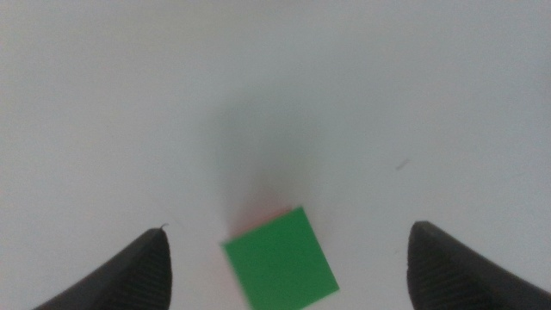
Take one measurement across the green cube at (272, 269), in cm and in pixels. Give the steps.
Actual size ≈ 4.5 cm
Edges: (241, 284), (320, 248)
Size in pixels = sqrt((320 - 241)^2 + (284 - 248)^2) = 87 px
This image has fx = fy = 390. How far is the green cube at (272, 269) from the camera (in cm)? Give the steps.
Depth = focal length * actual size / size in pixels = 390 * 4.5 / 87 = 20.2 cm
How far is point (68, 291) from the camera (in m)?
0.084
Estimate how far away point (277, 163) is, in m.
0.324
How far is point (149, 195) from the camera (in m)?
0.307
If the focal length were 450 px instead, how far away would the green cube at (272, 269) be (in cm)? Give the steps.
Depth = focal length * actual size / size in pixels = 450 * 4.5 / 87 = 23.3 cm
